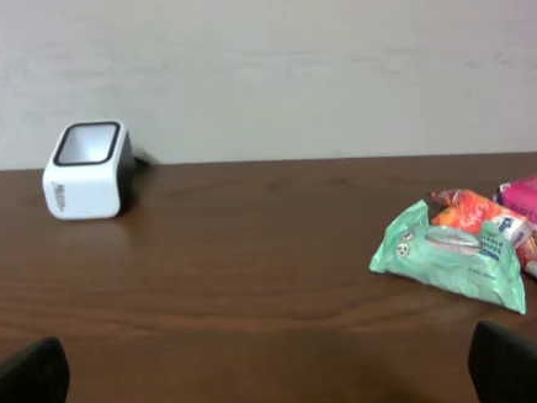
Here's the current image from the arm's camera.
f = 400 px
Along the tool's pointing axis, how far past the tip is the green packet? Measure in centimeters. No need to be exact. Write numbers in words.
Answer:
Twenty-two centimetres
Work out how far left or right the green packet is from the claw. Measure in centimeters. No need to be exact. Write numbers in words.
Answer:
Right by sixteen centimetres
